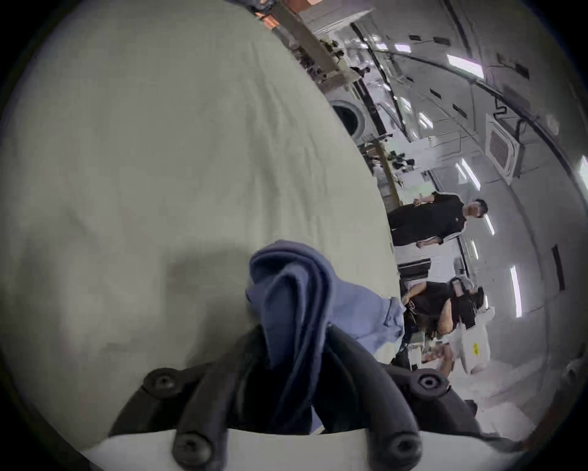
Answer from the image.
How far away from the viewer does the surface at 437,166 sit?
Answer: The depth is 16.8 feet.
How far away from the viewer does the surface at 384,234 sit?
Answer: The depth is 2.8 feet.
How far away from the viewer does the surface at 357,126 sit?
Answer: The depth is 4.2 feet.
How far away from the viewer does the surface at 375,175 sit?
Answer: The depth is 14.3 feet.
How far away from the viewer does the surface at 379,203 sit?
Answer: The depth is 3.7 feet.
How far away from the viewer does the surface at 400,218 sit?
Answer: The depth is 5.5 feet.
